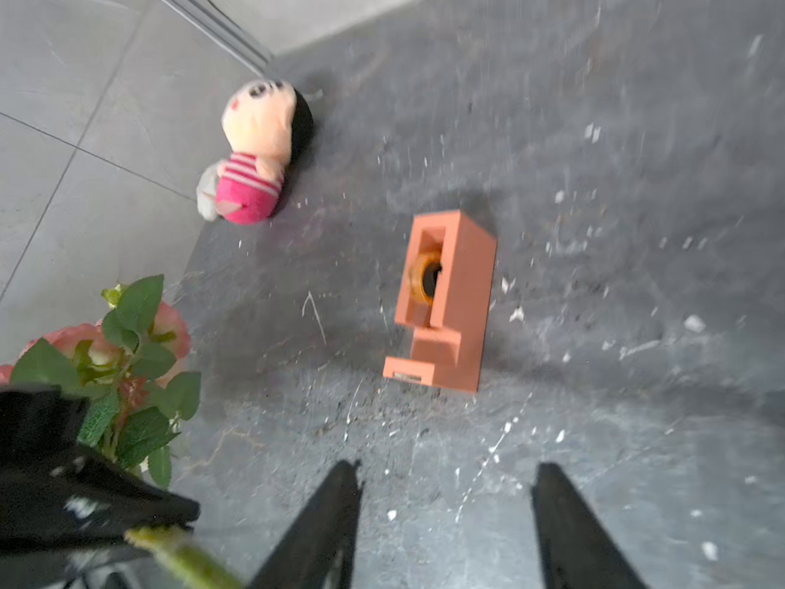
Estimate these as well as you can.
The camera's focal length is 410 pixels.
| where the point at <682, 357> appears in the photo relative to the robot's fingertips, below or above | above |
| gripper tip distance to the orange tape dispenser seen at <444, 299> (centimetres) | 18 |
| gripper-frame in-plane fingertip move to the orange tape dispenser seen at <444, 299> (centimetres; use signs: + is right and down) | [-1, 6] |
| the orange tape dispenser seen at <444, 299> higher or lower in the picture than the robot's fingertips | higher |
